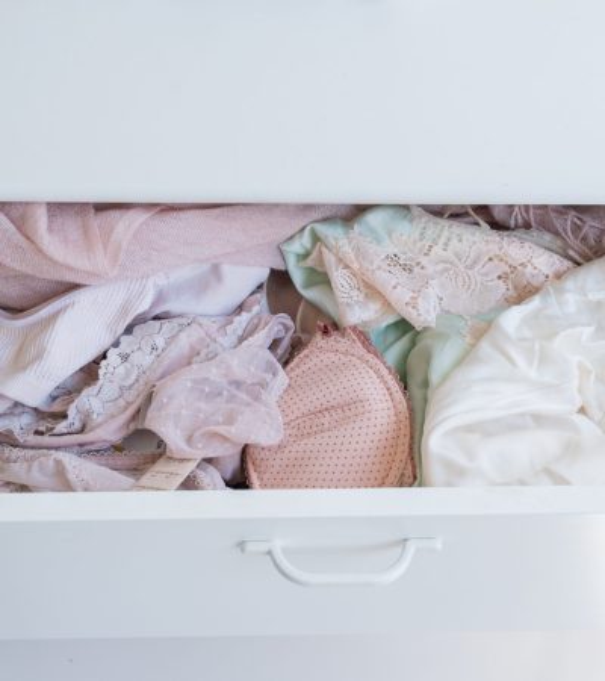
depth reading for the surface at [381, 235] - 1384 mm
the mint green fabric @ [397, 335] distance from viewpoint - 1412 mm
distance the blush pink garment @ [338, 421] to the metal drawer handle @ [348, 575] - 228 mm
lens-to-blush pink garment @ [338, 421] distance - 1346 mm
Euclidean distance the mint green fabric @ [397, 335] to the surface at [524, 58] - 326 mm
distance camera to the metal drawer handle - 1145 mm
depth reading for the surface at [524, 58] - 1188 mm
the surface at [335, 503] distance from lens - 1120 mm
